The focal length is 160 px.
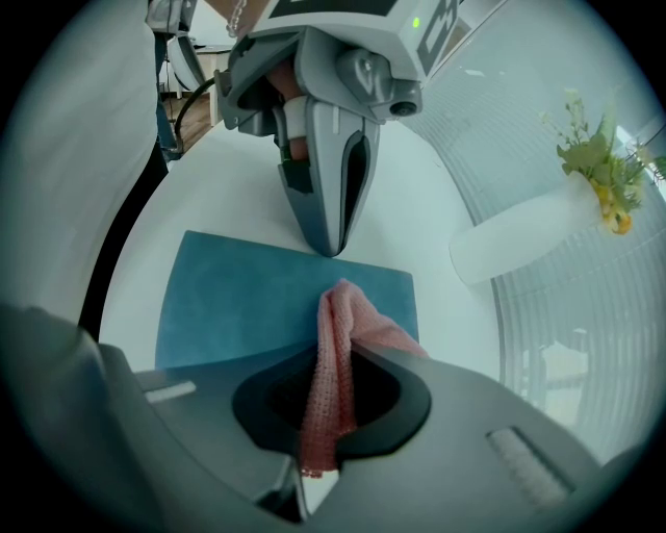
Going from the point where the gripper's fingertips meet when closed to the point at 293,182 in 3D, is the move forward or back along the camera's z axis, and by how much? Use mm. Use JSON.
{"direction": "back", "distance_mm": 21}

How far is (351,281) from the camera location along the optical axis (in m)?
0.135

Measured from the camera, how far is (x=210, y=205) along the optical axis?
11.6cm

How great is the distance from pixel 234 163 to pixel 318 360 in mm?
205

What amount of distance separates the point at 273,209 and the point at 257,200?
0.019 meters

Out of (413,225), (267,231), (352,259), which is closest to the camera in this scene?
(267,231)

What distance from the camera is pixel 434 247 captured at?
0.750ft

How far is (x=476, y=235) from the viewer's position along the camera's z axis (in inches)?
8.01

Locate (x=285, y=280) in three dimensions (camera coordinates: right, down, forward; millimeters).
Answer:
(-37, 13, 113)

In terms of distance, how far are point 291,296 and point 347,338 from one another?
0.161 feet

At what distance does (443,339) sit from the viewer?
6.71 inches

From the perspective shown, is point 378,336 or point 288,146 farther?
point 378,336

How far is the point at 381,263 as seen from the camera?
16.8 cm

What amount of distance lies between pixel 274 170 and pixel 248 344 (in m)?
0.172

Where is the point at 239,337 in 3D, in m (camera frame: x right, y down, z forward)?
(-0.062, 0.049, 0.088)

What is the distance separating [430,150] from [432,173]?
9.66 inches

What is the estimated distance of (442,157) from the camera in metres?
0.516

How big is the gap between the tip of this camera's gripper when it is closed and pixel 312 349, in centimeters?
1.4

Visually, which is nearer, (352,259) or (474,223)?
(352,259)

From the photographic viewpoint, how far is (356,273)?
140mm

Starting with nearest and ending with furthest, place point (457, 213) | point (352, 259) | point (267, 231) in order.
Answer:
point (267, 231)
point (352, 259)
point (457, 213)

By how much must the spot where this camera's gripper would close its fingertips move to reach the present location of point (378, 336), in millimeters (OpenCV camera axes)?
(39, 2, 3)

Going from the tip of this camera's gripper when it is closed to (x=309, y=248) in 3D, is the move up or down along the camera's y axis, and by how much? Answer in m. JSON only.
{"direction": "up", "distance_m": 0.066}

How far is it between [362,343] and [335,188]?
10.1 cm

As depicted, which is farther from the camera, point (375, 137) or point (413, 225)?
point (413, 225)

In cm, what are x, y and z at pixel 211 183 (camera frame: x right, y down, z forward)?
(-12.2, -7.9, 12.2)

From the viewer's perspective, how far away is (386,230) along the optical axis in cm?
19.1
